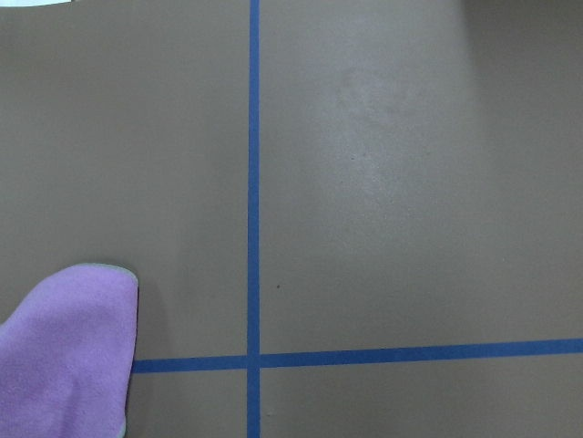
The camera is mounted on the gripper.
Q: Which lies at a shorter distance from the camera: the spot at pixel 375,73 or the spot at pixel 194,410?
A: the spot at pixel 194,410
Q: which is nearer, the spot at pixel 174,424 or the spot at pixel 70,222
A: the spot at pixel 174,424
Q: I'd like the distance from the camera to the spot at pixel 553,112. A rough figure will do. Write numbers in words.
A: thirty-six centimetres
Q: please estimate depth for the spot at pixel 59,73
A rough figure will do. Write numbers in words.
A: forty-five centimetres
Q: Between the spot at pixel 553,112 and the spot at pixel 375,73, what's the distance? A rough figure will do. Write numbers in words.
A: sixteen centimetres
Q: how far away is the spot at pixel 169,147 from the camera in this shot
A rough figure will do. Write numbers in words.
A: forty centimetres
